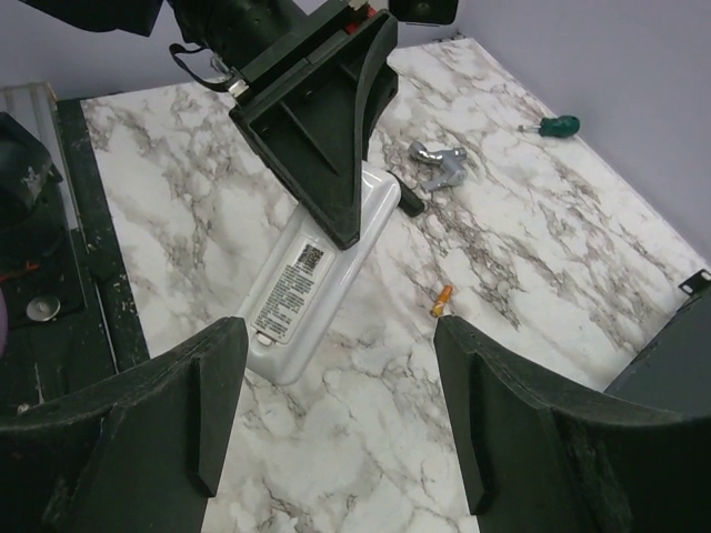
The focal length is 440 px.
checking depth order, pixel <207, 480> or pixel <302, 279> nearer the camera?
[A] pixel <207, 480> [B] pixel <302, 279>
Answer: A
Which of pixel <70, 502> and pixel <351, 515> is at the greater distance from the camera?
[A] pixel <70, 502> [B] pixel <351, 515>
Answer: B
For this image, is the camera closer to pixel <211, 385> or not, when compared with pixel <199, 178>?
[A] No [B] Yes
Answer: B
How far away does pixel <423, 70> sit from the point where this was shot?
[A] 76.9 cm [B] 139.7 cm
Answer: A
